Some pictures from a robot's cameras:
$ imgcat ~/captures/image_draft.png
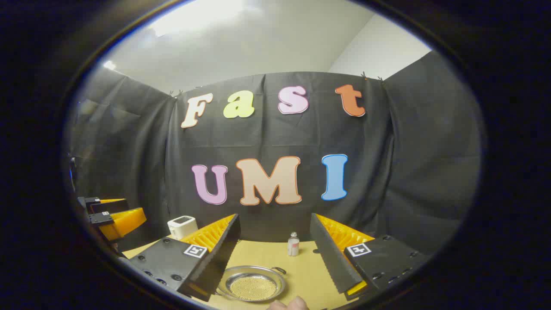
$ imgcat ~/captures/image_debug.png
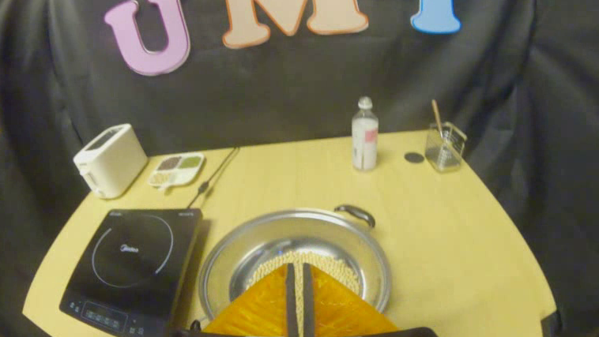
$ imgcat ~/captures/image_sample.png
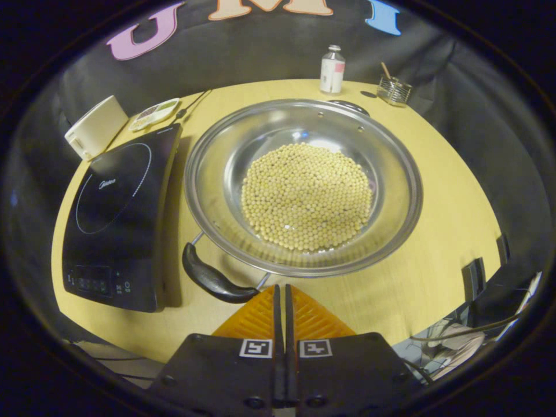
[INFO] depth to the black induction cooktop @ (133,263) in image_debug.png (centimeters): 36.5
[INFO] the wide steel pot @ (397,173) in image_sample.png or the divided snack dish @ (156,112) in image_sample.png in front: wide steel pot
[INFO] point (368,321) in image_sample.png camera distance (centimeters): 16.0
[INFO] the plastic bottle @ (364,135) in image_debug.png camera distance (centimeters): 55.5
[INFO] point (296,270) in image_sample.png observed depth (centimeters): 13.6
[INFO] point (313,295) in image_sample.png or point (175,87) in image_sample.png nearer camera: point (313,295) in image_sample.png
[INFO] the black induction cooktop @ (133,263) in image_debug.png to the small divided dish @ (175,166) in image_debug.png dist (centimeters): 39.2
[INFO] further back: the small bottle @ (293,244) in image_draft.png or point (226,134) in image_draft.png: point (226,134) in image_draft.png
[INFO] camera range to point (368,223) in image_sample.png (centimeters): 21.0
